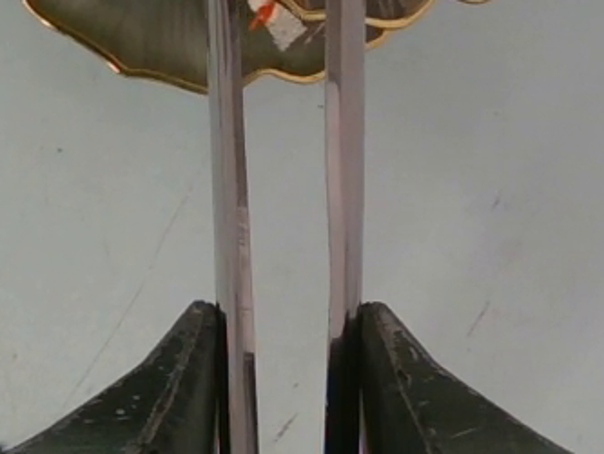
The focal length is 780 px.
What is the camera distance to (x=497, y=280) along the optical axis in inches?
18.95

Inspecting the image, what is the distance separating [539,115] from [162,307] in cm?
25.8

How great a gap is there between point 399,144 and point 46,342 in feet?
0.689

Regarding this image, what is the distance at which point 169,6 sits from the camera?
1.083 feet

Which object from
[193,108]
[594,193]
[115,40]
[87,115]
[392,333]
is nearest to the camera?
[392,333]

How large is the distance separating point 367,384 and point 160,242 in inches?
10.26

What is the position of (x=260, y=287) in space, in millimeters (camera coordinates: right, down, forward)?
(-21, 31, 399)

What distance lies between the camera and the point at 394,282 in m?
0.442

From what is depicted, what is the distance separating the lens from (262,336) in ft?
1.328

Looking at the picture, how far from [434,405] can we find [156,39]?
262 mm

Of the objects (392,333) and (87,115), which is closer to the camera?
(392,333)

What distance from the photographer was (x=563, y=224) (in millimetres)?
503

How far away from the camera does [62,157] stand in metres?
0.341

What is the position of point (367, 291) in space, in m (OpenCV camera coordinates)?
(0.036, 0.036, 0.435)

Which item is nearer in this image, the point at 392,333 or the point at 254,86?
the point at 392,333

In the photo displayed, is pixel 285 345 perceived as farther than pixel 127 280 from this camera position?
Yes

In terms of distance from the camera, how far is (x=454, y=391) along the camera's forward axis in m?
0.098

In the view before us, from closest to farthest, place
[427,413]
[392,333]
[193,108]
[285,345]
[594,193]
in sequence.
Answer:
[427,413] → [392,333] → [193,108] → [285,345] → [594,193]

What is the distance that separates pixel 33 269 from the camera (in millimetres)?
342

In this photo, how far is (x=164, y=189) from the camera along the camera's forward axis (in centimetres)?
36.6

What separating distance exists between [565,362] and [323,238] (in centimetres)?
21.4

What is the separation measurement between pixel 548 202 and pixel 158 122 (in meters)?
0.261

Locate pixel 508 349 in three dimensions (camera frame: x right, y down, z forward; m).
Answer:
(0.130, 0.077, 0.496)
